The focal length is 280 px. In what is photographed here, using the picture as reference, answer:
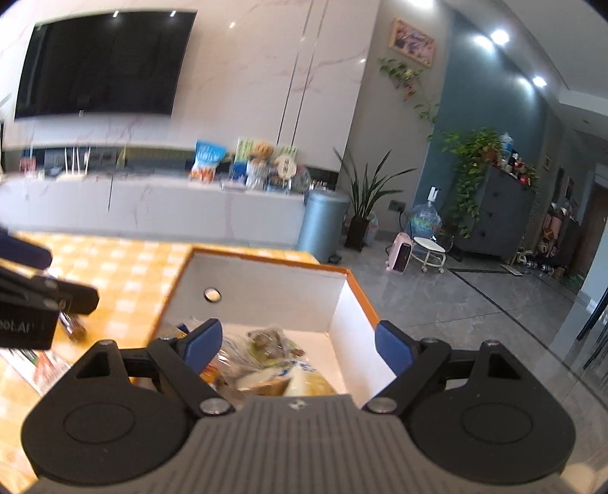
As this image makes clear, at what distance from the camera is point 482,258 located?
2640 millimetres

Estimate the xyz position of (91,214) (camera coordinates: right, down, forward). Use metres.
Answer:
(-1.184, -0.245, 1.300)

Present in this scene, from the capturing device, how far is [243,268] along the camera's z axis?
1.160ft

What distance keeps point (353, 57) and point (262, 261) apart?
1.899 metres

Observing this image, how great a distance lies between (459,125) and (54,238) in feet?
9.076

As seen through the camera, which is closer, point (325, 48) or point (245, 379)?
point (245, 379)

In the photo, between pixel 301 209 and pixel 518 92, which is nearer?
pixel 301 209

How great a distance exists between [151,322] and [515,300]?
2.457 meters

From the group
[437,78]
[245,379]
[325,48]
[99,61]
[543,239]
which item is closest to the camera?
[245,379]

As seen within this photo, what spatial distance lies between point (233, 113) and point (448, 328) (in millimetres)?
1731

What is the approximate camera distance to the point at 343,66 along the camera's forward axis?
1608 millimetres

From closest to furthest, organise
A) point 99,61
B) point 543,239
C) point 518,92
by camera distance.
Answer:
1. point 99,61
2. point 518,92
3. point 543,239

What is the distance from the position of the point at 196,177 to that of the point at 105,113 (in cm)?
73.4

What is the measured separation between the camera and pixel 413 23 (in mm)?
1556

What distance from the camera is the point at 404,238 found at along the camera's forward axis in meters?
1.722

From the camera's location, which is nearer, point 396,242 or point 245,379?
point 245,379

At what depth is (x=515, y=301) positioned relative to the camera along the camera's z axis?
5.864 ft

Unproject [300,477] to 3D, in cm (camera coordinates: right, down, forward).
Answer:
(0.0, 3.6, 3.6)

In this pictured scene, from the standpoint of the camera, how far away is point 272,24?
134.9cm

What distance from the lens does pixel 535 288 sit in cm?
221.8

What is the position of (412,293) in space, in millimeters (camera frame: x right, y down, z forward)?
(656, 210, 1569)

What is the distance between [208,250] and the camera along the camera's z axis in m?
0.337

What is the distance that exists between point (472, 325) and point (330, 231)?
99.2 centimetres
